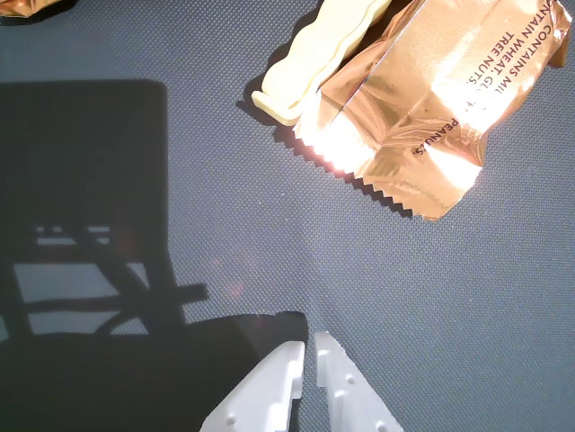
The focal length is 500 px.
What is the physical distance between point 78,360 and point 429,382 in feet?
0.349

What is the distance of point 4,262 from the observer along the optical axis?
0.126 metres

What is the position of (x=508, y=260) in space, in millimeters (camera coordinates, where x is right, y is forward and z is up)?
(52, 128, -13)

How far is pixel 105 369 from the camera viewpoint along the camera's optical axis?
0.422ft

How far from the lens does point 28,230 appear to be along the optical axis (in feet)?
0.412

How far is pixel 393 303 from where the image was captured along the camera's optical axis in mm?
129

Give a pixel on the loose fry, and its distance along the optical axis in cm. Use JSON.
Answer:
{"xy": [319, 55], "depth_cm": 11.1}

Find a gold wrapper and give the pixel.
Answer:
[423,108]

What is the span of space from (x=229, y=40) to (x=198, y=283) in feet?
0.216

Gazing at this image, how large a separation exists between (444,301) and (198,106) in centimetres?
8.4

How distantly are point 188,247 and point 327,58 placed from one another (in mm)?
60

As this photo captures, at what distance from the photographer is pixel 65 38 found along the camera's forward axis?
0.123m

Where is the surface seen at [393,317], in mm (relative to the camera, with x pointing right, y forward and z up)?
(19, 129, -28)

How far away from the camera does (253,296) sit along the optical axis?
0.128m

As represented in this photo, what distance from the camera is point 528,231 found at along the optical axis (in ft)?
0.422

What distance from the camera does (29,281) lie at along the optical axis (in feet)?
0.416
